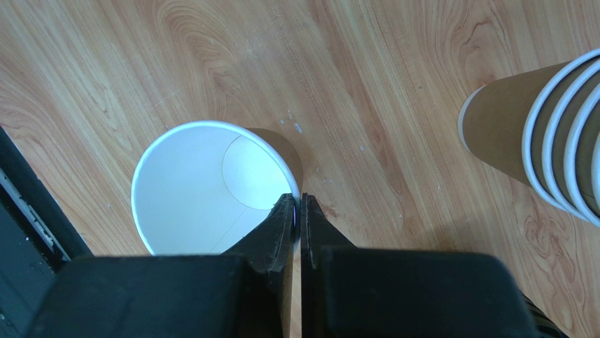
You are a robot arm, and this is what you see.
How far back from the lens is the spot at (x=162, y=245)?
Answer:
Approx. 0.156 m
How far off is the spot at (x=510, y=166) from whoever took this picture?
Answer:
Approx. 0.172 m
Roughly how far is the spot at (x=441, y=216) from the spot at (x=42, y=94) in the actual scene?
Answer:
Approx. 0.340 m
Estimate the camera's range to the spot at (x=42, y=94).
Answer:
Approx. 0.234 m
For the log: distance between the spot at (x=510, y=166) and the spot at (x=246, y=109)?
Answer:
Approx. 0.181 m
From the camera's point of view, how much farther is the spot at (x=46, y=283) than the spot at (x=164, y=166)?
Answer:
Approx. 0.107 m
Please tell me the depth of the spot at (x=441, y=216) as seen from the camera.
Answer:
Approx. 0.261 m
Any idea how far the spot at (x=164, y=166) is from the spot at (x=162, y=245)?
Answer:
Approx. 0.041 m
